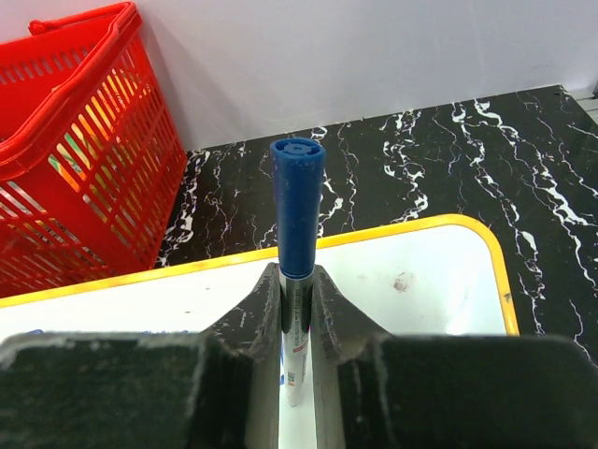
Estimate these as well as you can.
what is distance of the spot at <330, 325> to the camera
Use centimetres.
8.5 centimetres

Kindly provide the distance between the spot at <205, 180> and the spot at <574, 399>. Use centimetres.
59.6 centimetres

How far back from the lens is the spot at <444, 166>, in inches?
19.5 inches

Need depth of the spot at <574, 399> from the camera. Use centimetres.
3.1 centimetres

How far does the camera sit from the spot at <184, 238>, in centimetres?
51.5 centimetres

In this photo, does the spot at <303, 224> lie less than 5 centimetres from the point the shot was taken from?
no

